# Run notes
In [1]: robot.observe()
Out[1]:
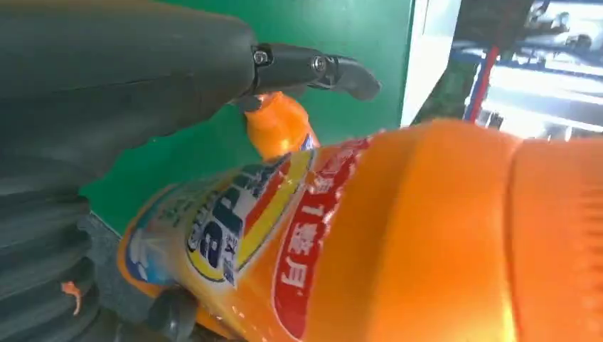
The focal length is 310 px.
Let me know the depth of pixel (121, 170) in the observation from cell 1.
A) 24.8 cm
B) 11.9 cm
A
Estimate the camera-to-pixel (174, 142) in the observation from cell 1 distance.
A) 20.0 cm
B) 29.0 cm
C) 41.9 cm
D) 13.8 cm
B
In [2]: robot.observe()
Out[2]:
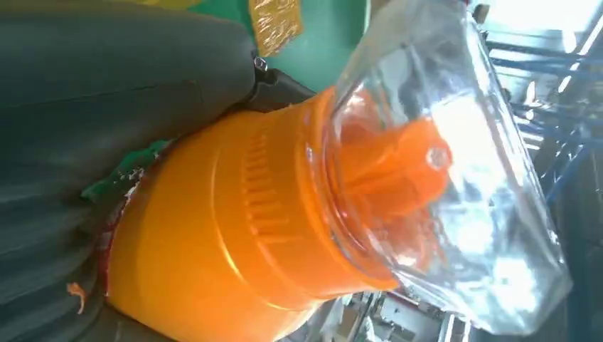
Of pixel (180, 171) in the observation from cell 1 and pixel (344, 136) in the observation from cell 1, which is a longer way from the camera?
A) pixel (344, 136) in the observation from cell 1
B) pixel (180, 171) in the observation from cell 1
A
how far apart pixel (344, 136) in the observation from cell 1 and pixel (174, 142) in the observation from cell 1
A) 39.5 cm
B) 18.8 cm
A
